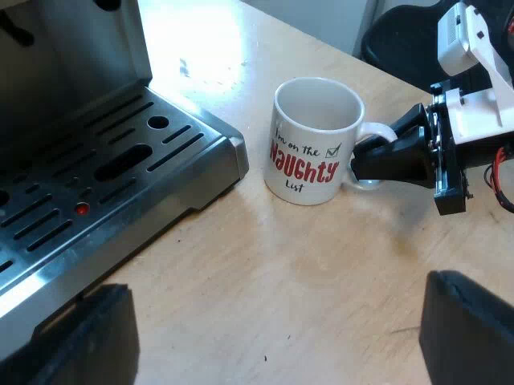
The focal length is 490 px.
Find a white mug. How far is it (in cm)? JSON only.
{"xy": [315, 144], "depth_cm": 40.4}
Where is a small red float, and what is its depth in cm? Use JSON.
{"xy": [82, 208], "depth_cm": 36.9}
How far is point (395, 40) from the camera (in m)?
1.08
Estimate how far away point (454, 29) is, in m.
0.38
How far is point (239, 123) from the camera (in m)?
0.55
